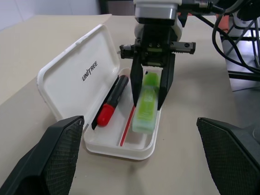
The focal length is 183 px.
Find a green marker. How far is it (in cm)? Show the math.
Position in the image: (146, 103)
Endpoints: (137, 101), (157, 104)
Span in pixels = √((157 - 137)² + (104 - 101)²) = 20 px
Actual span ≈ 2.5 cm
Depth = focal length · actual span / span in pixels = 183 · 2.5 / 20 = 22.9 cm
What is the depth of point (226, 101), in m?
0.292
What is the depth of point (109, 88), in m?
0.310
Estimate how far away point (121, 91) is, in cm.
30.1
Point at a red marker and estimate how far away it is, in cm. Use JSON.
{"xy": [111, 103], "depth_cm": 27.3}
